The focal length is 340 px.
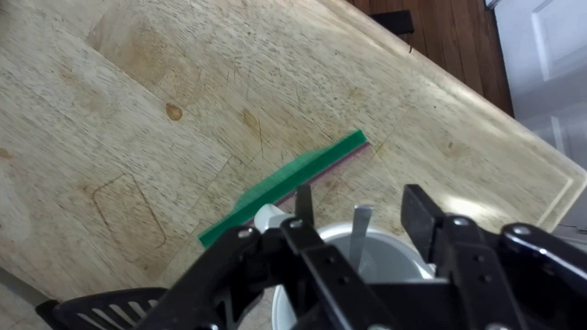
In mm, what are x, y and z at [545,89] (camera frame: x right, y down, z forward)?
(771, -241, 1041)

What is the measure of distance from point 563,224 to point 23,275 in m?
1.253

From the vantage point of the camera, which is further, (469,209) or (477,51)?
(477,51)

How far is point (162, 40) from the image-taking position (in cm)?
30.1

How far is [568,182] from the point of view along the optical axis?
0.909ft

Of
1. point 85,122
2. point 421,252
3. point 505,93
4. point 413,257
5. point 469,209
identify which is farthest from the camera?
point 505,93

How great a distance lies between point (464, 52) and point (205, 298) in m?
1.401

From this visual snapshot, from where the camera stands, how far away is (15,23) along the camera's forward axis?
30.9 cm

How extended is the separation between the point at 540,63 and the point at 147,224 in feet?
4.034

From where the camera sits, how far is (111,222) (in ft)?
0.964

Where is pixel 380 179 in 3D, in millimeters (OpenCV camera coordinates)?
(72, 10, 284)

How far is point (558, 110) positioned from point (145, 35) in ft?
3.762

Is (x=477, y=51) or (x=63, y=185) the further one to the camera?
(x=477, y=51)

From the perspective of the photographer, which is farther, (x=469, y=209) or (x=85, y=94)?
(x=85, y=94)

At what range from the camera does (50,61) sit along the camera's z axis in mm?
306

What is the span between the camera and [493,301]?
77 millimetres

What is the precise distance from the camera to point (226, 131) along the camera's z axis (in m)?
0.294

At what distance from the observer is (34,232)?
0.973 feet

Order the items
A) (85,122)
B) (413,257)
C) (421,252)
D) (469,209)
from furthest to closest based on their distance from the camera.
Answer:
(85,122) → (469,209) → (413,257) → (421,252)

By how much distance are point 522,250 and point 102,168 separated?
1.016ft

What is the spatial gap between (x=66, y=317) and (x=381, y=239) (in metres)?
0.221

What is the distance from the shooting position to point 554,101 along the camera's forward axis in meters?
1.008

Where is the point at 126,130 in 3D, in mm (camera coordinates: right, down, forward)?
(-150, -33, 298)
